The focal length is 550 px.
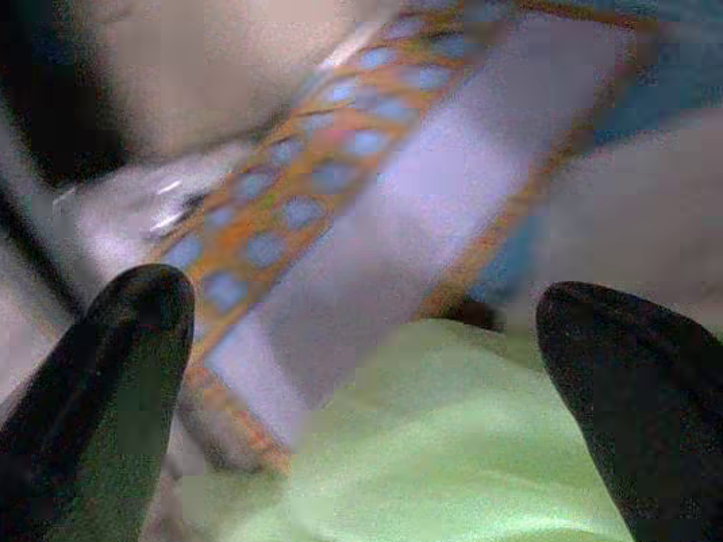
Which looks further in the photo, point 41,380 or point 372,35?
point 372,35

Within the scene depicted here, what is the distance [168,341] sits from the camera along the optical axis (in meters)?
0.09

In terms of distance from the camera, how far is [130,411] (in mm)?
71

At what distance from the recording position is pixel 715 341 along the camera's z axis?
0.249 ft

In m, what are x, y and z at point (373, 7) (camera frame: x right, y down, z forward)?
(0.009, -0.191, 0.392)

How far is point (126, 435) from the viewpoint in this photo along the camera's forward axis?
7.0cm

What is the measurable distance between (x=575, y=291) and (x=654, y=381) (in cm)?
2.6

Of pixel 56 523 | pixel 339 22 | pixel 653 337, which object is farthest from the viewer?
pixel 339 22

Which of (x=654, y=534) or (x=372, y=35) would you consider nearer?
(x=654, y=534)

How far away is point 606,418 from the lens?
3.40 inches

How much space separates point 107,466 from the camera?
0.07m

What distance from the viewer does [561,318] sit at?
0.322 feet

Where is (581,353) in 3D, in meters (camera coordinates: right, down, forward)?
(0.036, 0.014, 0.092)

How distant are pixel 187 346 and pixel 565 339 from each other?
68 mm

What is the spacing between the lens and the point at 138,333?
0.244ft

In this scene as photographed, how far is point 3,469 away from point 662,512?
3.13 inches

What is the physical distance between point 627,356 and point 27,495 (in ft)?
0.25

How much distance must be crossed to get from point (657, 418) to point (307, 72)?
0.38 metres

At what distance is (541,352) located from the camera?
109 millimetres

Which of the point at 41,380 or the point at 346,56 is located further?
the point at 346,56

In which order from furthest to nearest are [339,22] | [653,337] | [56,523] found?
[339,22]
[653,337]
[56,523]

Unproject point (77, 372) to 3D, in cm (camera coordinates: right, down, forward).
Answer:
(-3.4, 1.2, 6.5)
